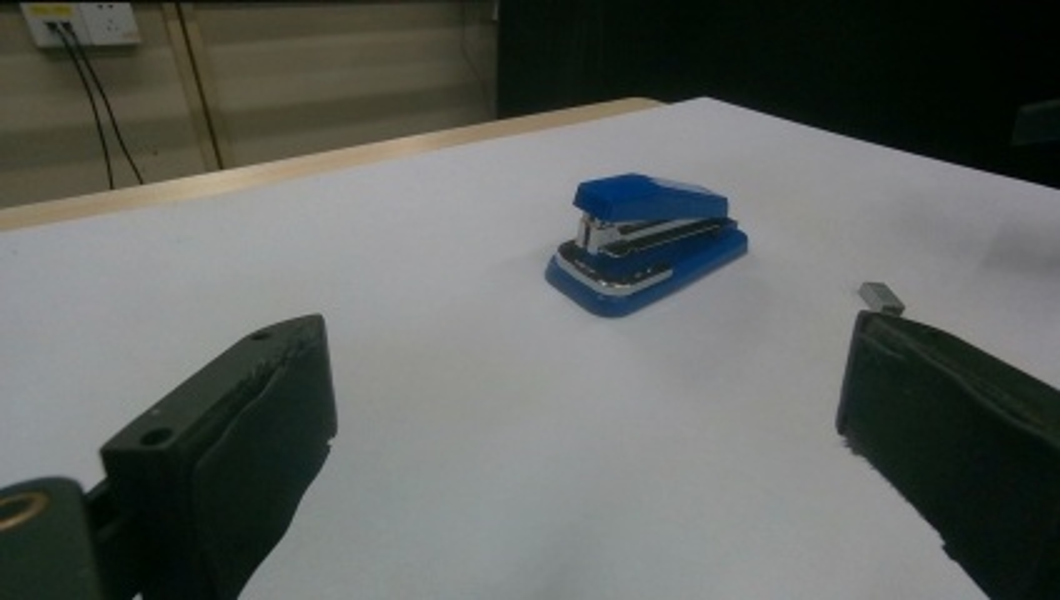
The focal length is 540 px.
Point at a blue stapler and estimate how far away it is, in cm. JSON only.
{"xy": [661, 236], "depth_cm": 30.3}
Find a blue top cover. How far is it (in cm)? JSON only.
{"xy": [631, 196], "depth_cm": 27.1}
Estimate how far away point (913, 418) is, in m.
0.073
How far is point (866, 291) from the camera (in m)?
0.312
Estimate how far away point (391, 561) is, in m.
0.167
